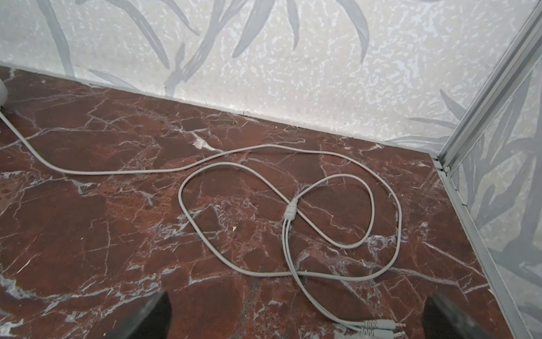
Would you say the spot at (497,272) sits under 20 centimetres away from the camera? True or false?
False.
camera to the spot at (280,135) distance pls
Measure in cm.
48.1 centimetres.
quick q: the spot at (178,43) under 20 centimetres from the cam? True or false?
False.
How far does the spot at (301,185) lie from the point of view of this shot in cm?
40.2 centimetres.
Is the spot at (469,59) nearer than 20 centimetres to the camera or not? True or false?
False.
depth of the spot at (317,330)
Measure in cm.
27.0 centimetres.
